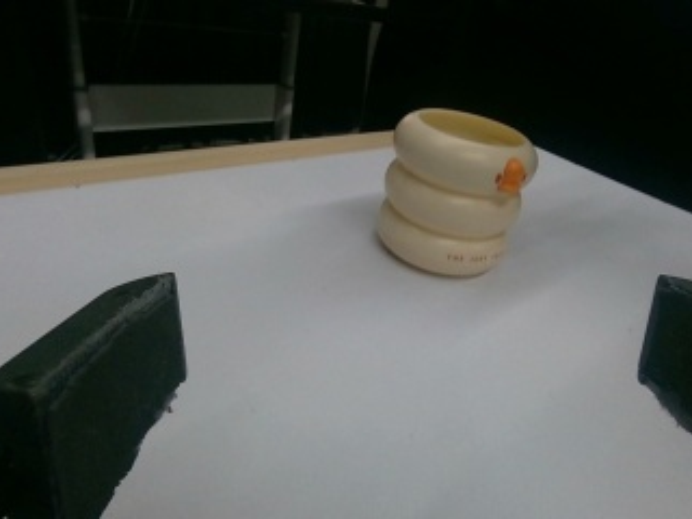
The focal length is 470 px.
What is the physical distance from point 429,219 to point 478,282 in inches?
2.70

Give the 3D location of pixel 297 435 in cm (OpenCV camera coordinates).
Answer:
(-2.2, 7.9, 21.2)

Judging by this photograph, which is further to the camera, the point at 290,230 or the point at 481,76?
the point at 481,76

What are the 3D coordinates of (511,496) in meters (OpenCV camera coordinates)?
(0.073, 0.105, 0.202)

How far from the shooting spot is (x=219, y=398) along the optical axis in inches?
8.78

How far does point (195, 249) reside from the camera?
1.061 feet

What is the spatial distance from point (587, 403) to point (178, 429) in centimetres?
21.6

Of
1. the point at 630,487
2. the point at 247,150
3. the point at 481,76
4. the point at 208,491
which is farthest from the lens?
the point at 481,76

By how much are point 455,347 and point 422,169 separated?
0.380 ft

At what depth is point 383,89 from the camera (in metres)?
1.700

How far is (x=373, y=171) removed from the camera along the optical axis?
49.7 cm

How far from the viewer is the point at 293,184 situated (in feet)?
1.430

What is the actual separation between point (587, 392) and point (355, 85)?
7.210 feet

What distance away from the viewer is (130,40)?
1519 millimetres

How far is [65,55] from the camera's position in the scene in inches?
53.67

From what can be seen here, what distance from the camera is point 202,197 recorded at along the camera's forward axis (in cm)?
38.5

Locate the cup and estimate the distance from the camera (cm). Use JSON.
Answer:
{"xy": [459, 195], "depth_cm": 30.7}

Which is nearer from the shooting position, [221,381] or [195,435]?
[195,435]
